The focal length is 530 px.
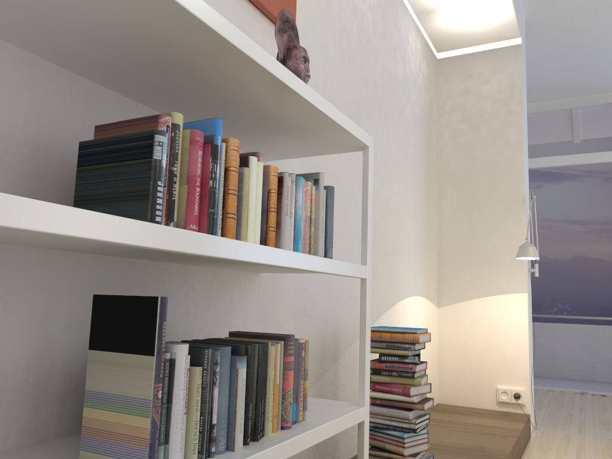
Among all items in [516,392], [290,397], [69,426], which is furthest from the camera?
[516,392]

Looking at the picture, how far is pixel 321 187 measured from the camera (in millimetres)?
1664

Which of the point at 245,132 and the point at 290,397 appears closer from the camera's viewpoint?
the point at 290,397

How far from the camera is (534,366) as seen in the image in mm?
7433

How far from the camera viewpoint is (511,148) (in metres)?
4.40

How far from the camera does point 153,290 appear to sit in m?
1.54

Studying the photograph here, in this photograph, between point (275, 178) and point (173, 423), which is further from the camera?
point (275, 178)

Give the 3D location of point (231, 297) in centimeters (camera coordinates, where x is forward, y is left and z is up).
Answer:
(188, 26, -24)

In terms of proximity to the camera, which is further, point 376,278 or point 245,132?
point 376,278

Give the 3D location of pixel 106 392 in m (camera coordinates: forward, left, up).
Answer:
(1.05, 0.40, -0.32)

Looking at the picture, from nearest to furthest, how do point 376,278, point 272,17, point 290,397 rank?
1. point 290,397
2. point 272,17
3. point 376,278

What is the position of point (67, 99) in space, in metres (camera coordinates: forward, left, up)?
(1.31, 0.59, 0.32)

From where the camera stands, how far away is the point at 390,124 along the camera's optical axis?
3541mm

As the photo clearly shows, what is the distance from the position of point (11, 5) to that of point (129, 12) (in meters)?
0.22

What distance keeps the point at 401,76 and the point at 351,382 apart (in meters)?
2.19

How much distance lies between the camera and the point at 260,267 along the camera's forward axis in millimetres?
1687

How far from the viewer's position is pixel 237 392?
120 cm

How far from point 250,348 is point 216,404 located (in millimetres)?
163

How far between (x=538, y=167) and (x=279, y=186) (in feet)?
20.0

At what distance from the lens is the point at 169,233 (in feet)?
3.12

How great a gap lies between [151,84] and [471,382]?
3.77 metres

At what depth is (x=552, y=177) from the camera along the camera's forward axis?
38.7ft

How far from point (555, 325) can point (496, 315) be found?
3.71 m
